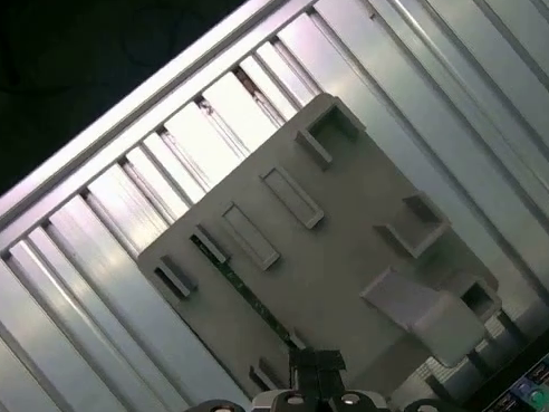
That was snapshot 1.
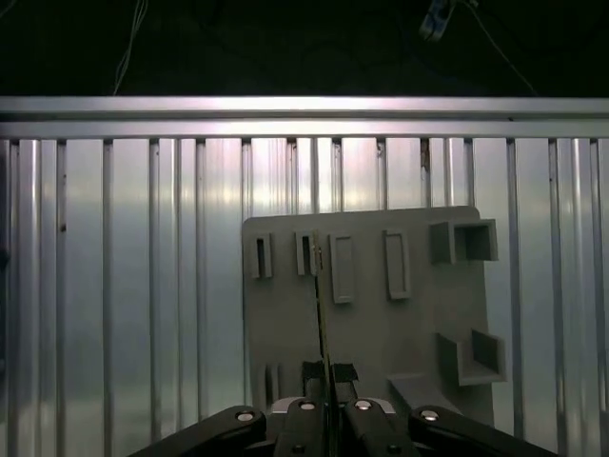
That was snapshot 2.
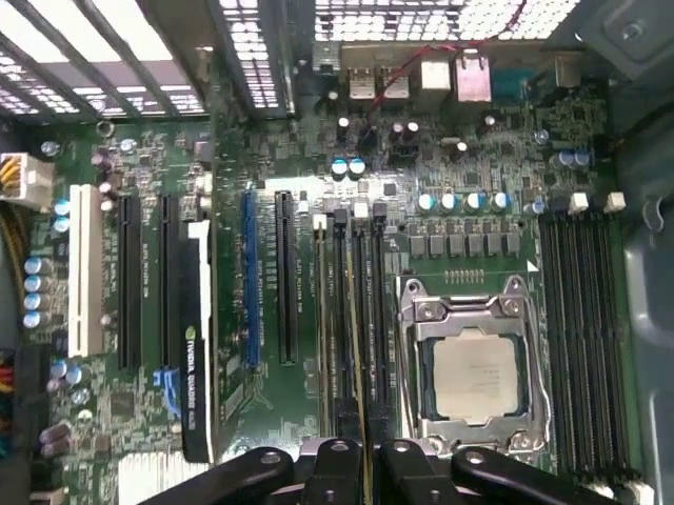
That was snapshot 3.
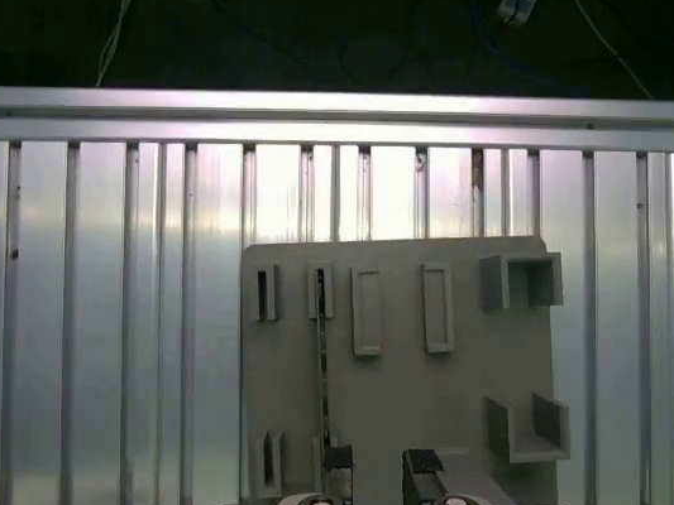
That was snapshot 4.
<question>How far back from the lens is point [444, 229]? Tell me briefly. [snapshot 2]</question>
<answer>The camera is separated from point [444, 229] by 11.6 inches.</answer>
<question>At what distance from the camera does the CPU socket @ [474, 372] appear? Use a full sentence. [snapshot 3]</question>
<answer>The distance from the camera to the CPU socket @ [474, 372] is 8.4 inches.</answer>
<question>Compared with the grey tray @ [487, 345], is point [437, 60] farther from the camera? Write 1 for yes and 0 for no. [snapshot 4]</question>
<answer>1</answer>
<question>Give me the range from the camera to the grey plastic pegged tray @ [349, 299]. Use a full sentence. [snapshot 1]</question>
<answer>The distance from the camera to the grey plastic pegged tray @ [349, 299] is 13.8 inches.</answer>
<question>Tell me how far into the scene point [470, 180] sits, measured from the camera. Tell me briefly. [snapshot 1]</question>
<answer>The z-distance from the camera to point [470, 180] is 14.3 inches.</answer>
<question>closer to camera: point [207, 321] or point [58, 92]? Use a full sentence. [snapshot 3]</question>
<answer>Of point [207, 321] and point [58, 92], the camera is closer to point [207, 321].</answer>
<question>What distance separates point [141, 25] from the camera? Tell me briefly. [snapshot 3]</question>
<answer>By my estimate, point [141, 25] is 5.8 inches from the camera.</answer>
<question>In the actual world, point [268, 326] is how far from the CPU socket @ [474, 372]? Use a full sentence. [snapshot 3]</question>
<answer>The Euclidean distance from point [268, 326] to the CPU socket @ [474, 372] measures 4.3 inches.</answer>
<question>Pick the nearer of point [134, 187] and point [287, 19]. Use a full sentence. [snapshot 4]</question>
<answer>Point [134, 187] and point [287, 19] differ in depth, and the closer of them is point [134, 187].</answer>
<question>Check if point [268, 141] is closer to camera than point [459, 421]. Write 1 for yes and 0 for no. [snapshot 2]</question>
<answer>0</answer>
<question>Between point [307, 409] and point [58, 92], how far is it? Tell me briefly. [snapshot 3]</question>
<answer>Point [58, 92] and point [307, 409] are 7.7 inches apart.</answer>
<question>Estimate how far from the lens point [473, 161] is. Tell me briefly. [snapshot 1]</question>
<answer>Point [473, 161] sits 14.3 inches from the camera.</answer>
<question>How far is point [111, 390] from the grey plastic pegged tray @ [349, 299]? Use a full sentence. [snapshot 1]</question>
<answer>From point [111, 390] to the grey plastic pegged tray @ [349, 299] it is 8.0 inches.</answer>
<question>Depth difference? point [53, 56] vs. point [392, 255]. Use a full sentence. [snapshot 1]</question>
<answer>Behind point [392, 255], at a greater camera distance, sits point [53, 56], by 32.8 inches.</answer>
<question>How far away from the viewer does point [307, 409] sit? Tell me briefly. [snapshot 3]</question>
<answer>The camera is separated from point [307, 409] by 8.5 inches.</answer>
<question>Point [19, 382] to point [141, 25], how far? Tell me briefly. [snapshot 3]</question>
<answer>The distance separating point [19, 382] and point [141, 25] is roughly 6.6 inches.</answer>
